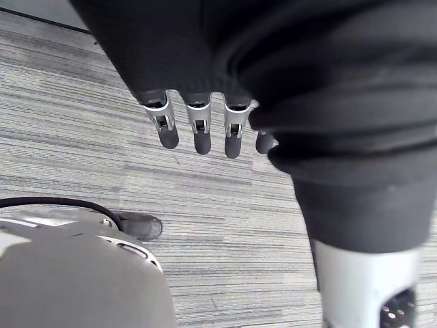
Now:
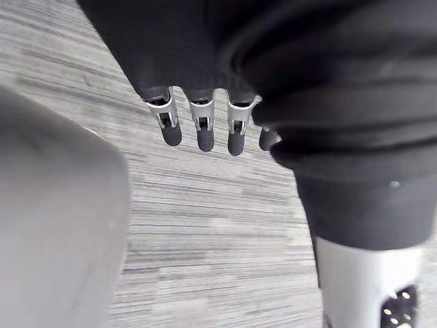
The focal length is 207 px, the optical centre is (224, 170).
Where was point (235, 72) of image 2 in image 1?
on the gripper
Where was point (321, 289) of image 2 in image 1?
on the gripper
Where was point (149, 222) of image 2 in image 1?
[226, 279]
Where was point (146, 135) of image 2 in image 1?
[223, 199]
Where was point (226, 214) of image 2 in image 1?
[294, 267]
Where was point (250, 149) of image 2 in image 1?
hidden
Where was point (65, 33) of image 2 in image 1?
hidden
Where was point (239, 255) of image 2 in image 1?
[308, 310]
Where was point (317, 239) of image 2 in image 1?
on the gripper
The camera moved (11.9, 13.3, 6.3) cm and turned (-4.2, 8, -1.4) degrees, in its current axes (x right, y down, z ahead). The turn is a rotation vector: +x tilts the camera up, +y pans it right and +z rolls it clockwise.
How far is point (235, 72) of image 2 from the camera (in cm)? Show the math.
Same point in image 1: it moves with the camera, so can't triangulate
Depth by eye ~ 7.6 cm
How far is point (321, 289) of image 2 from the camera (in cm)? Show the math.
Same point in image 1: it moves with the camera, so can't triangulate
Depth by eye ~ 8.2 cm
